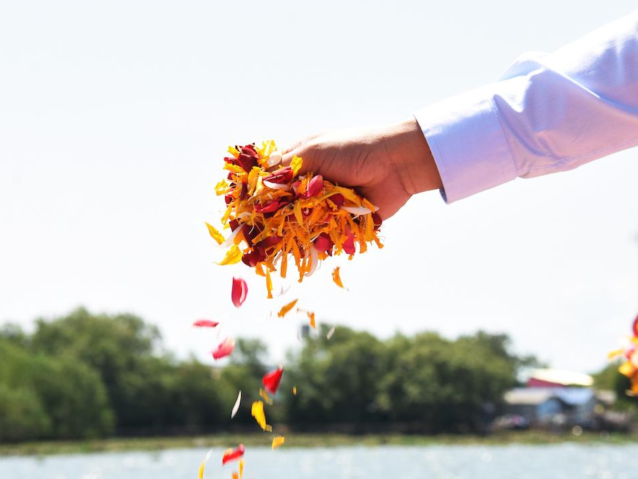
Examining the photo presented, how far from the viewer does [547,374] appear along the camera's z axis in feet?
250

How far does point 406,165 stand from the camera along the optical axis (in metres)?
2.15

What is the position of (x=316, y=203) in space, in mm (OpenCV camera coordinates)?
(-4, -68, 2171)

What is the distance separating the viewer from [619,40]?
1965 millimetres

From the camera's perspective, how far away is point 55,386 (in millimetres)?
68043

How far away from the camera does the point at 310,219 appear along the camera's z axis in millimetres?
2211

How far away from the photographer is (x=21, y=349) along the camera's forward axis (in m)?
77.5

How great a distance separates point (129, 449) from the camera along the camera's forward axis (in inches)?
2790

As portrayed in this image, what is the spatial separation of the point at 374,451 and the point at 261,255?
71.0 m

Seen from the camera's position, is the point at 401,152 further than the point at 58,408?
No

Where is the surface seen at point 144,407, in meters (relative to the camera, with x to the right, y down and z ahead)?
(-11.51, 11.04, 76.10)

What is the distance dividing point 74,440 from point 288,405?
46.9 ft

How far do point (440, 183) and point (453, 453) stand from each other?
2707 inches

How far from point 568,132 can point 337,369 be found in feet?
254

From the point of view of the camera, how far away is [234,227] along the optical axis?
2321mm

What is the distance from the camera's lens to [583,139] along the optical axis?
2037 mm

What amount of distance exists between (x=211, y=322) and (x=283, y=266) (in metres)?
0.31

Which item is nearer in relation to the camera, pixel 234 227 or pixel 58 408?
pixel 234 227

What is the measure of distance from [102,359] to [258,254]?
78288 mm

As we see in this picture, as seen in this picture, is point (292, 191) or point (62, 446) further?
point (62, 446)

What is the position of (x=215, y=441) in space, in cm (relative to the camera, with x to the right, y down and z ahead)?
(-636, 1237, 7077)
